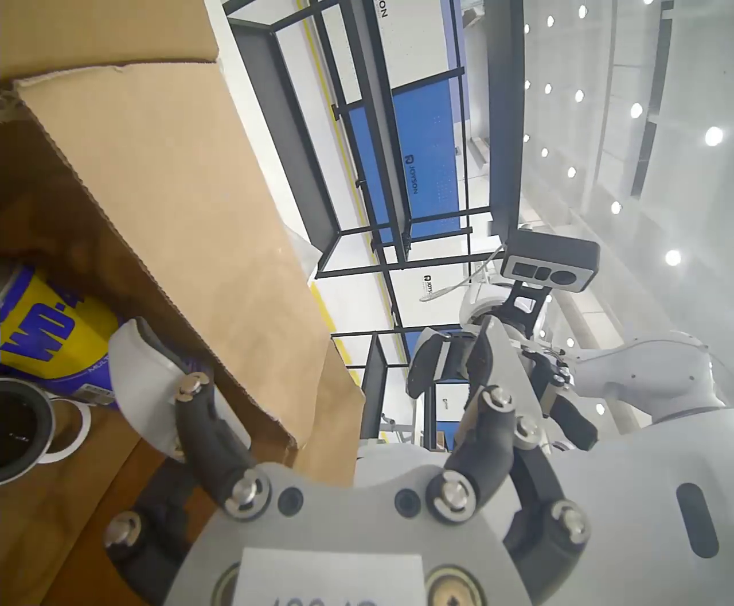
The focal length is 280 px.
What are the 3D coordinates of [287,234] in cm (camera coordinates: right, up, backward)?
(-4.9, 5.7, -21.3)

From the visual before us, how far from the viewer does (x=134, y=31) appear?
9.7 cm

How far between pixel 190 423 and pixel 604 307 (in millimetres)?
5779

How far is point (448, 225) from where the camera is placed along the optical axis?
286.0cm

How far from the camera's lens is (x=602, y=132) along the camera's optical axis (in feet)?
12.711

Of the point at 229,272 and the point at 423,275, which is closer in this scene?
the point at 229,272

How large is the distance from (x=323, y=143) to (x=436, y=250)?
171.1 cm

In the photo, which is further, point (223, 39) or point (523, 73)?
point (523, 73)

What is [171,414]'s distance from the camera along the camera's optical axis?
78 millimetres

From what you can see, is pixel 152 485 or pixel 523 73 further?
pixel 523 73

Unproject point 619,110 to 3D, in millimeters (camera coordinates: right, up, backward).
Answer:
(3846, 2825, -3536)

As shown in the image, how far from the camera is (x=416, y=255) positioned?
3.328m

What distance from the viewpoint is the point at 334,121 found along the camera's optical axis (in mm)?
2567

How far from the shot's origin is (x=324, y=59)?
2.343m

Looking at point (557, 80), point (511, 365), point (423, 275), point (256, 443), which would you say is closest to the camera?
point (511, 365)

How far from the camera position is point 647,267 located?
3.784m

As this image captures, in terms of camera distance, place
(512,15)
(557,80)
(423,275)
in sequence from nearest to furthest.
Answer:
(512,15) < (423,275) < (557,80)

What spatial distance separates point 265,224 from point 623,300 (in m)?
5.715

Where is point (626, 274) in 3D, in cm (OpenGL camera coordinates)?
(432.8, 53.3, -406.6)

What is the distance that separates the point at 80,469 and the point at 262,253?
21.8 cm

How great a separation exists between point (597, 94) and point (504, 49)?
5.247 metres

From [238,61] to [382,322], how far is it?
311.6 cm

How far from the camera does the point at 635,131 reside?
340.6cm
